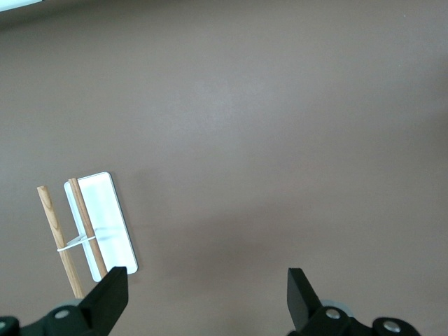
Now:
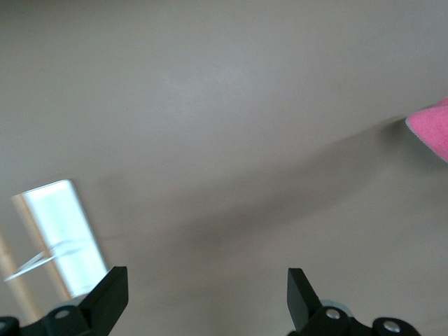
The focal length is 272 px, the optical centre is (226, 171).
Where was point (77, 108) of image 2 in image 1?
[122, 110]
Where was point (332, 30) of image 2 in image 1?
[347, 52]
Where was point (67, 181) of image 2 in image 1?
[108, 173]
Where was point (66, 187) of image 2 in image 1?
[107, 178]
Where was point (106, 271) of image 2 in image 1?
[134, 258]
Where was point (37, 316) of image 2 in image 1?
[78, 287]
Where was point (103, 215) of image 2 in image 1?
[136, 206]
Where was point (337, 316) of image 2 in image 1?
on the gripper
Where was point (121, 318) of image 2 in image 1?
[144, 304]
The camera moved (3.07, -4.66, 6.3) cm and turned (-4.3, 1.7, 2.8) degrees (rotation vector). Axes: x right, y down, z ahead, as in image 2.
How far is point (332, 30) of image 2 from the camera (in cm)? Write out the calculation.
In image 1: (347, 52)
Lens distortion: small
Without the rotation = (347, 52) rotated by (4.3, -1.7, -2.8) degrees = (335, 23)
Shift in y = 23 - 30 = -7 px, too small to triangulate
Estimated depth ~ 49.7 cm
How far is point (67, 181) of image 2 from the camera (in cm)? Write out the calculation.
In image 1: (108, 173)
Lens distortion: small
Without the rotation = (108, 173) rotated by (4.3, -1.7, -2.8) degrees = (98, 159)
Shift in x = 98 - 67 = 31 px
Pixels from centre = 98 - 226 = -128 px
Depth = (focal length * move right - pixels from centre * move ahead) / shift = (272 * 3.07 - (-128) * 6.3) / 31 = (835.04 - (-806.4)) / 31 = 1641.44 / 31 = 52.9 cm
